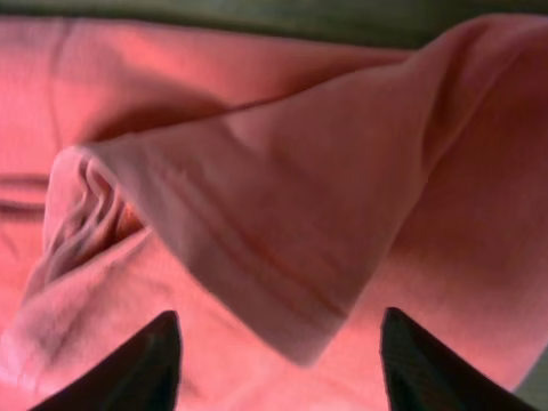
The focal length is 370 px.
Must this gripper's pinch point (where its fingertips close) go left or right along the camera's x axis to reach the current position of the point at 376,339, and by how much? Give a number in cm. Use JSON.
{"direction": "right", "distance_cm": 3.9}

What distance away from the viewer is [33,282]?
0.149m

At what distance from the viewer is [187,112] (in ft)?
0.444

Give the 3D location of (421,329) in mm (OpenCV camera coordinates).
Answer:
(32, 27, 79)

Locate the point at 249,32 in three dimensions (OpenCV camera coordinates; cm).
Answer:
(-0.9, -6.2, 13.3)

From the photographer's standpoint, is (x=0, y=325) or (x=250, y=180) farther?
(x=0, y=325)

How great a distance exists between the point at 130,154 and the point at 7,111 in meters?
0.056

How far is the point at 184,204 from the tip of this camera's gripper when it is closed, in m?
0.058

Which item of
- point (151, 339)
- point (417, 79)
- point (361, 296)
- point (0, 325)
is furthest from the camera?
point (0, 325)

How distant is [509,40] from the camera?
11.2cm

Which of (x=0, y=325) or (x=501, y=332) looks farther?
(x=0, y=325)

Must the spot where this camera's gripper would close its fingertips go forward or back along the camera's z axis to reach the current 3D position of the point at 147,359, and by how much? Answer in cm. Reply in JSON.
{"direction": "back", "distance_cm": 2.2}

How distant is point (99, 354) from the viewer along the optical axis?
15.0 cm

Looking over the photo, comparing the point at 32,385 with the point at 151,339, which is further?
the point at 32,385

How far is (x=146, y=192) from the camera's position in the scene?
0.127 meters

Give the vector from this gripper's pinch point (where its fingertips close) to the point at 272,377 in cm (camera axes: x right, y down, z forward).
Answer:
(-0.2, 3.7, 5.9)

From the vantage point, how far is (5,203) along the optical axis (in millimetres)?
149

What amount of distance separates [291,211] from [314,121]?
32 mm

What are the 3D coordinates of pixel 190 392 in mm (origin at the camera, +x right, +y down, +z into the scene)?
(-35, 79, 157)

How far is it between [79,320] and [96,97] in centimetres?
8.6

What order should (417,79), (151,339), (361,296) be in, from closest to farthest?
(151,339), (417,79), (361,296)

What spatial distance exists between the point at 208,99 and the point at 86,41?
1.95 inches

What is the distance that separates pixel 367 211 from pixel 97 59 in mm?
111

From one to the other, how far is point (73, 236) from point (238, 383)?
0.290 feet

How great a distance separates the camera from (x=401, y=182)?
0.409 ft

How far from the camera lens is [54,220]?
0.142 m

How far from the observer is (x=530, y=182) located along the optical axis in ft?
0.411
